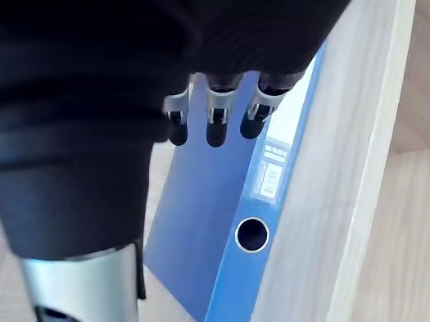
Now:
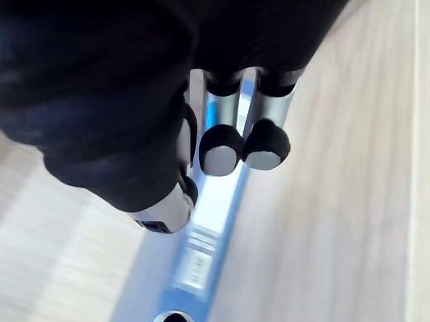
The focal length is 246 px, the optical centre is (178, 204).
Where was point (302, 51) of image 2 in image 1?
on the gripper
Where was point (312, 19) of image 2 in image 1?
on the gripper
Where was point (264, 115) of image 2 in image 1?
moved
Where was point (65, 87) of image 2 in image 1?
on the gripper
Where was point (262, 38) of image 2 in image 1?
on the gripper
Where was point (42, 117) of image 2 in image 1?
on the gripper
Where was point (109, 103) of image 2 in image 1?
on the gripper
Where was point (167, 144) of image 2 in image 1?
on the gripper
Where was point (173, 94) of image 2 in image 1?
on the gripper
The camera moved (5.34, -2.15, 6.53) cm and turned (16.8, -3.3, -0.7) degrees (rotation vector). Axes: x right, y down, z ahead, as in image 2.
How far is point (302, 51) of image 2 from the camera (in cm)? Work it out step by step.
In image 1: it moves with the camera, so can't triangulate
Depth ≈ 7.3 cm
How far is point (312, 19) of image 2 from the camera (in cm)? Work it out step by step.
In image 1: it moves with the camera, so can't triangulate
Depth ≈ 6.3 cm
